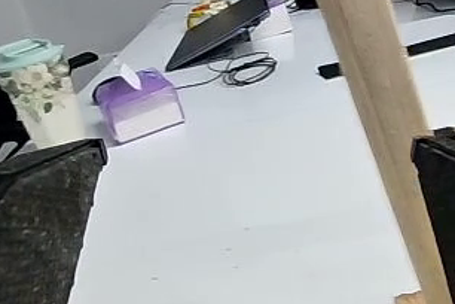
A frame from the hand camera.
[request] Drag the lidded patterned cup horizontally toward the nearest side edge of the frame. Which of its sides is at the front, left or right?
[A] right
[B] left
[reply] [B]
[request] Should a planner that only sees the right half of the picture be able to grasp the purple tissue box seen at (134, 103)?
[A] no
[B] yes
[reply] [A]
